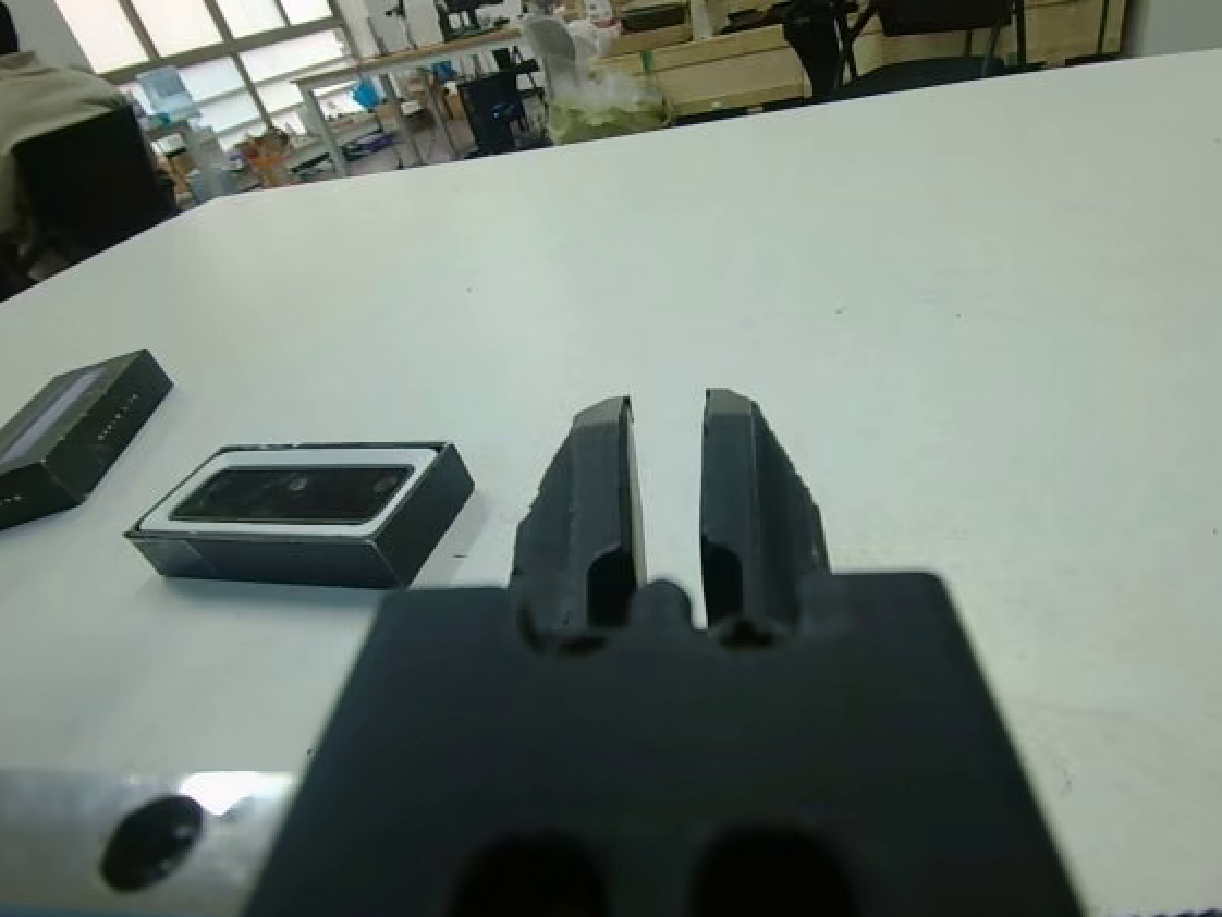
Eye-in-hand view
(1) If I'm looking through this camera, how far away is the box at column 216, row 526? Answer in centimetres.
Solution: About 21.3cm
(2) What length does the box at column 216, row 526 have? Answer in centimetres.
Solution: About 11.2cm
